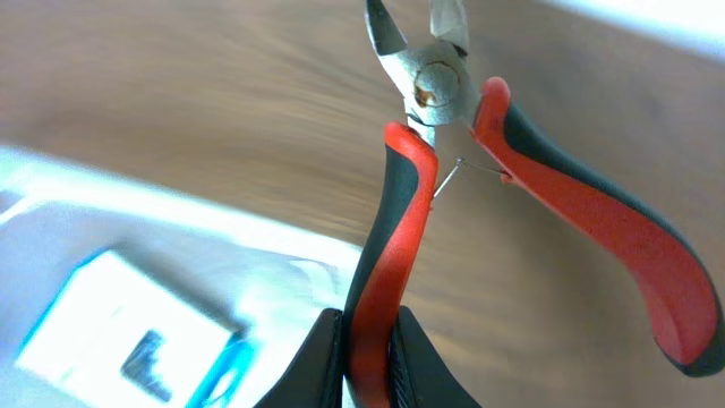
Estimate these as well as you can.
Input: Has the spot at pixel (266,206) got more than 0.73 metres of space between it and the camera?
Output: no
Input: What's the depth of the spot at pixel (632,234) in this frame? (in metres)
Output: 0.086 metres
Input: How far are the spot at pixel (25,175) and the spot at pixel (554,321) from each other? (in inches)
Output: 18.2 inches
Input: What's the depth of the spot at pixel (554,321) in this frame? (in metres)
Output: 0.308 metres
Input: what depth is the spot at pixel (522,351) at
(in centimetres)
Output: 30.3 centimetres
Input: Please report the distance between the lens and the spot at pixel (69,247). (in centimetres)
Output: 29.8 centimetres
